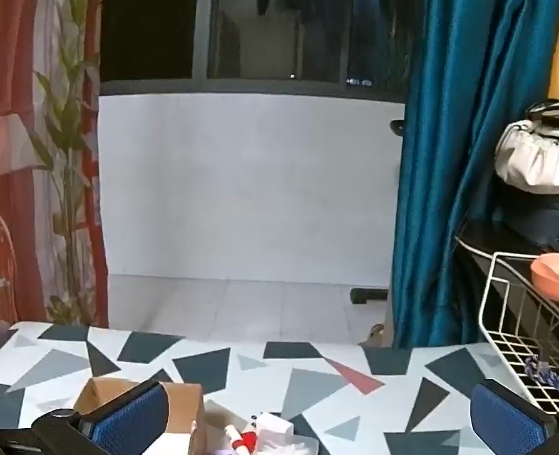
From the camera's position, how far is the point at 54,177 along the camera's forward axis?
1.089 meters

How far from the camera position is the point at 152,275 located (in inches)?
101.72

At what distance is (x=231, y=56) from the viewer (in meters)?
2.371

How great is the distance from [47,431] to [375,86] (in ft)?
8.231

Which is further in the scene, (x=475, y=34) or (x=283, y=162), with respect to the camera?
(x=283, y=162)

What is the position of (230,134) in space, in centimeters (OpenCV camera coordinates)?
(-25.8, -48.0, 238.9)

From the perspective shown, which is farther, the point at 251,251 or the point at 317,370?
the point at 251,251

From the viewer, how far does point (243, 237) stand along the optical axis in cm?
250.7

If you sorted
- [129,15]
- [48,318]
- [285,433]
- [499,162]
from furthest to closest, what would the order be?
[129,15], [48,318], [499,162], [285,433]

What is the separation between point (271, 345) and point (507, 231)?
1.606 feet

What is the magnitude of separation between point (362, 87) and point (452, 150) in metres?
1.774

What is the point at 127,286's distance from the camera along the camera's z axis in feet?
8.000

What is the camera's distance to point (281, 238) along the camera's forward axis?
249.4cm

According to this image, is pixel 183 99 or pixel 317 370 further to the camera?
pixel 183 99

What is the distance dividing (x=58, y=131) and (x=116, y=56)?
1536 mm

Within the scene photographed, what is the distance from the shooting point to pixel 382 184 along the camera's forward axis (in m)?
2.399

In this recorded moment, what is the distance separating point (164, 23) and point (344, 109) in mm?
1084

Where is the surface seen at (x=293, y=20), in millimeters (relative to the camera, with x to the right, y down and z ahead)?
(53, -1098, 2331)

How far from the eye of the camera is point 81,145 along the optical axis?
123.1cm

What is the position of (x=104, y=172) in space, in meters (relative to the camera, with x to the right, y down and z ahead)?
(-0.968, -0.318, 2.464)

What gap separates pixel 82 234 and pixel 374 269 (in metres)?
1.649

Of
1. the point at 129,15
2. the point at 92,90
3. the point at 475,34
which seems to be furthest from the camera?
the point at 129,15

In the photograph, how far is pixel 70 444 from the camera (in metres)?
0.074
